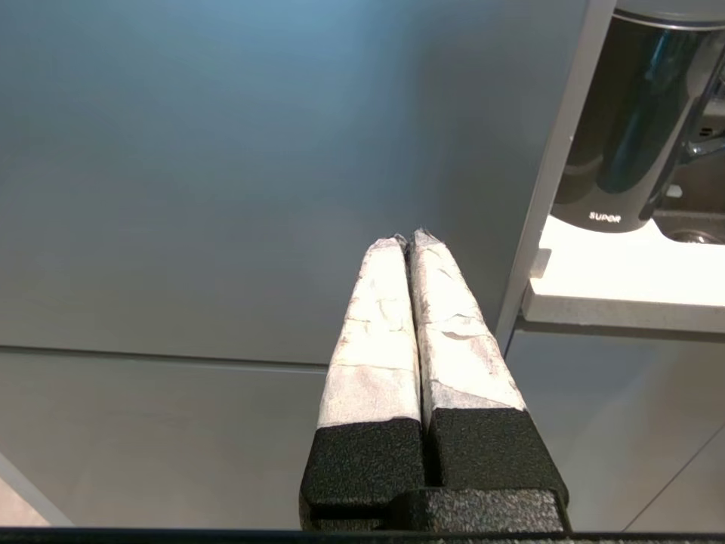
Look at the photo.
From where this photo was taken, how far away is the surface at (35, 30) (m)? 0.263 meters
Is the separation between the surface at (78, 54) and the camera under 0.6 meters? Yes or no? yes
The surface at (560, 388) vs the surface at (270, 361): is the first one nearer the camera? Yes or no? no
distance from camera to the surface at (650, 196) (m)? 0.543 meters
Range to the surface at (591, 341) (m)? 0.552 meters
